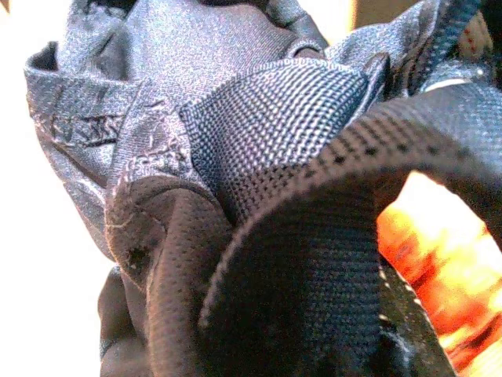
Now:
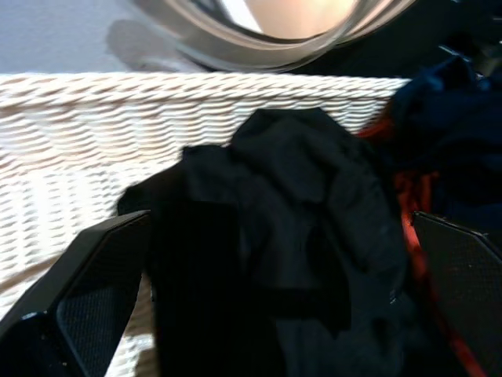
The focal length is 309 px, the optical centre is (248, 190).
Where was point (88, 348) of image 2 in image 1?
on the gripper
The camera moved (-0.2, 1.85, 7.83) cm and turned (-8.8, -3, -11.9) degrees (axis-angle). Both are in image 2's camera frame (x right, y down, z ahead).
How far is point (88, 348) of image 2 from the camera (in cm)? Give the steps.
In image 1: it moves with the camera, so can't triangulate
Depth ≈ 7.0 cm
